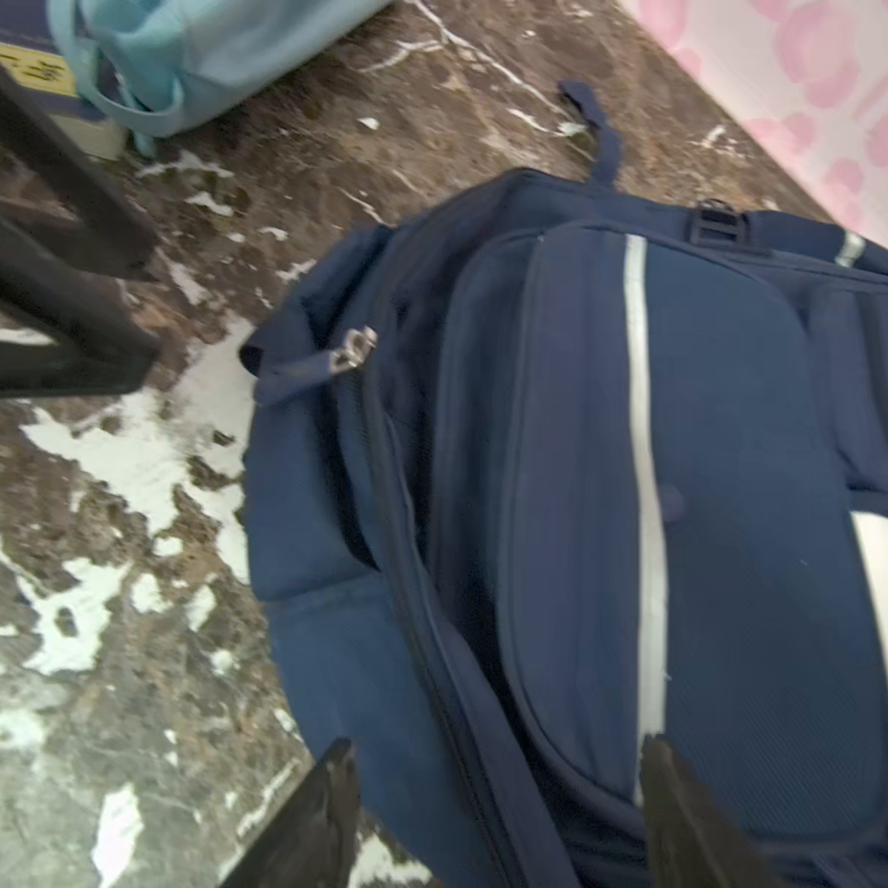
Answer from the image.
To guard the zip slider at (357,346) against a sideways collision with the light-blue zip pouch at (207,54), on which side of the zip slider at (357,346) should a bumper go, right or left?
left

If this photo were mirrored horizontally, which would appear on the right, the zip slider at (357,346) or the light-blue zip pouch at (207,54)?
the light-blue zip pouch

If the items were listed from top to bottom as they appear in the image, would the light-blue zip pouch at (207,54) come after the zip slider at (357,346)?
no

